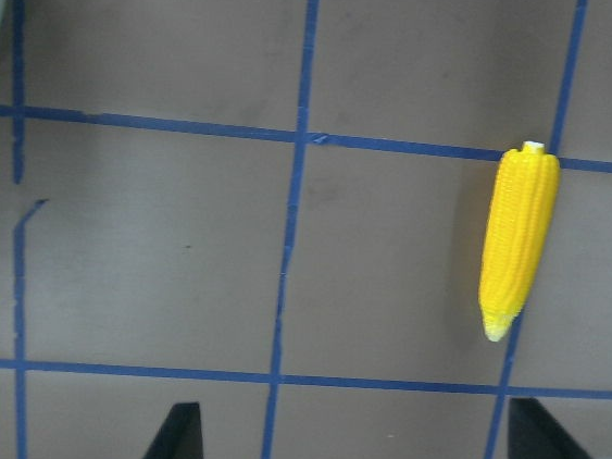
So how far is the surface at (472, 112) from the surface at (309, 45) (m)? approx 0.159 metres
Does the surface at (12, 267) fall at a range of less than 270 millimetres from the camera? No.
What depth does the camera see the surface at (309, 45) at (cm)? Somewhere near 43.7 centimetres.
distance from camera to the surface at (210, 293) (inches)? 19.0 inches or so.
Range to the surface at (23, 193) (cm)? Estimated at 45.2 centimetres.
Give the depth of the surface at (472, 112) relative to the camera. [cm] Estimated at 45.7 centimetres.
